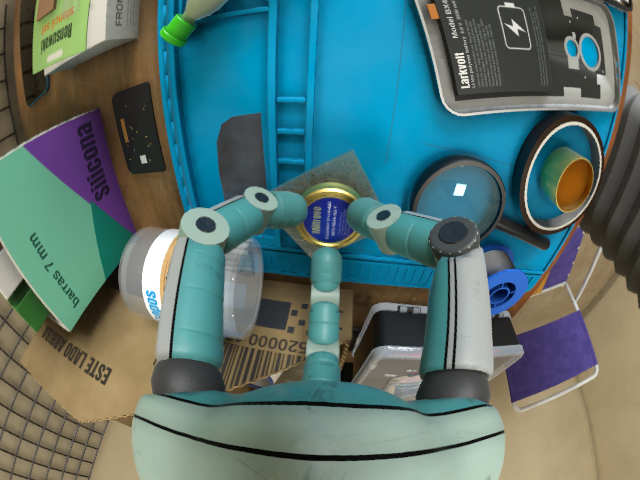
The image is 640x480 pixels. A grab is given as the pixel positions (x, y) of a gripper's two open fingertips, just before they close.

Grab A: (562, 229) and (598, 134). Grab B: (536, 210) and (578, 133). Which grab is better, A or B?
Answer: B

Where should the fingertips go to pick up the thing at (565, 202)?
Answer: [[542, 213], [581, 137]]

